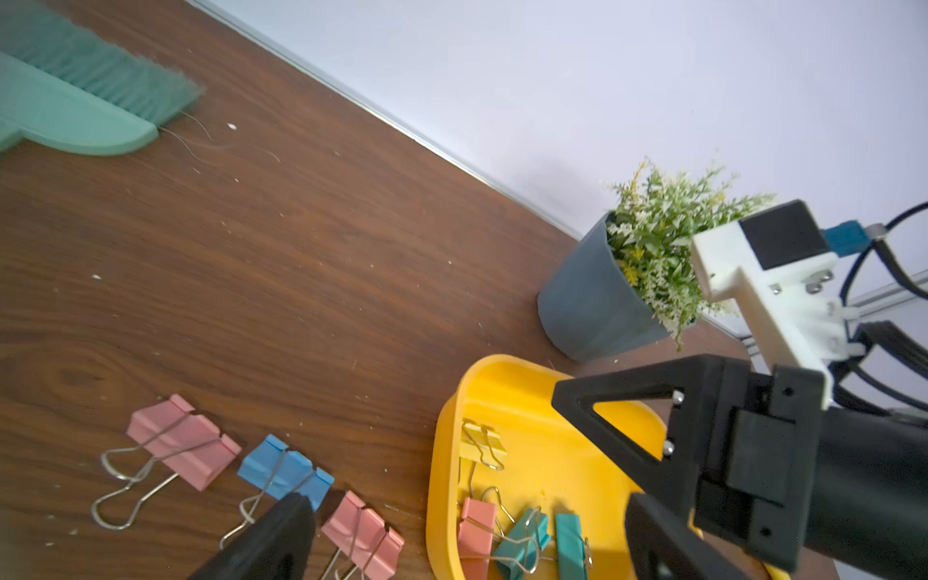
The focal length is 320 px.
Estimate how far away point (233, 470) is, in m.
0.203
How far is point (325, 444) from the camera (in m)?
0.233
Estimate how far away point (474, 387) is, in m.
0.278
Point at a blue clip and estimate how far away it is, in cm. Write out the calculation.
Location: (304, 480)
Endpoints: (251, 452), (323, 499)
Apparent span = sqrt((323 - 251)^2 + (499 - 452)^2) = 86 px
Physical span: about 5.1 cm
Distance from the camera = focal length * physical span / apparent span = 320 * 5.1 / 86 = 19.0 cm
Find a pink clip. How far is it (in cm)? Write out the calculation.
Location: (198, 464)
Endpoints: (145, 408), (221, 470)
Apparent span = sqrt((221 - 145)^2 + (470 - 408)^2) = 98 px
Physical span: about 5.3 cm
Distance from the camera = focal length * physical span / apparent span = 320 * 5.3 / 98 = 17.3 cm
